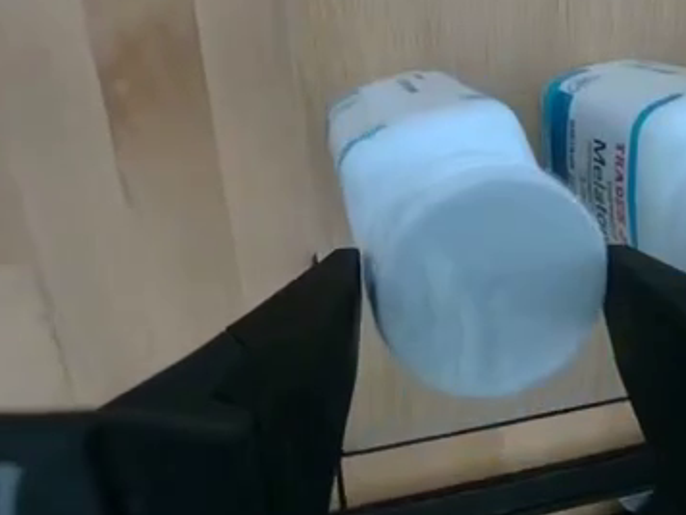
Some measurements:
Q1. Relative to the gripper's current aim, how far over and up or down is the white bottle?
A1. Move 0.2 centimetres to the left and 1.2 centimetres up to align with the white bottle.

